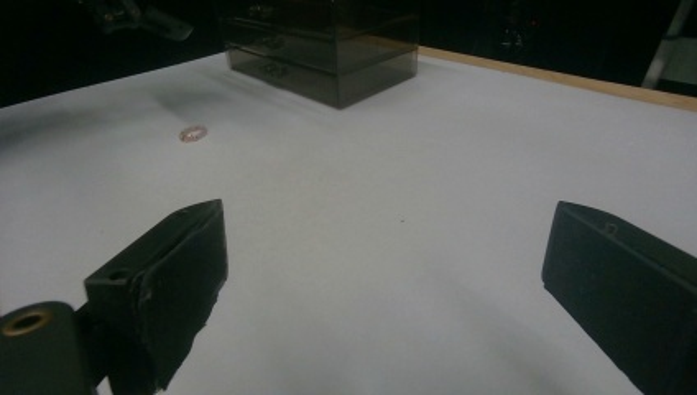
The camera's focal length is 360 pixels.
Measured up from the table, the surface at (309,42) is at 0.061 m.
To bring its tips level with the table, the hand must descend 0.082 m.
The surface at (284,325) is 0.000 m above the table.
